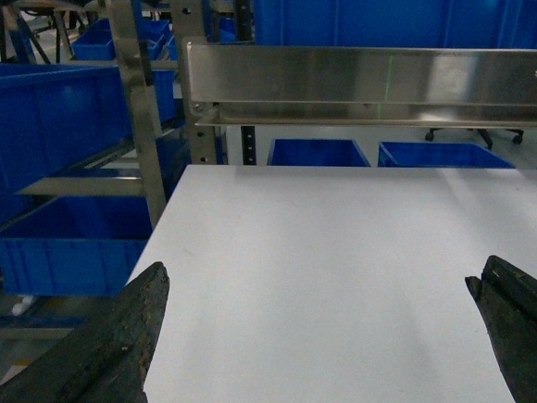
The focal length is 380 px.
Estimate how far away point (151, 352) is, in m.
0.090
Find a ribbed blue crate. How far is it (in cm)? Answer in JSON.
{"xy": [454, 4], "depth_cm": 43.8}
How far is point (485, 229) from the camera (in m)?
0.451
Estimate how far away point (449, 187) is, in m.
0.536
